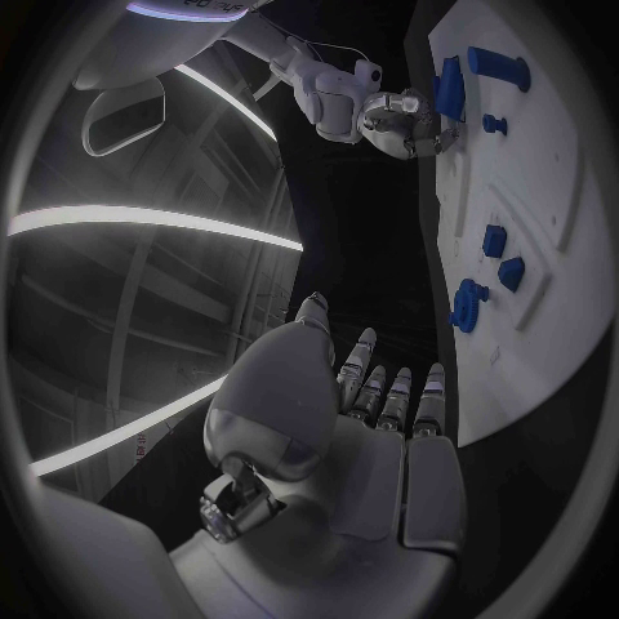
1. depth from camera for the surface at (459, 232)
Around 201mm
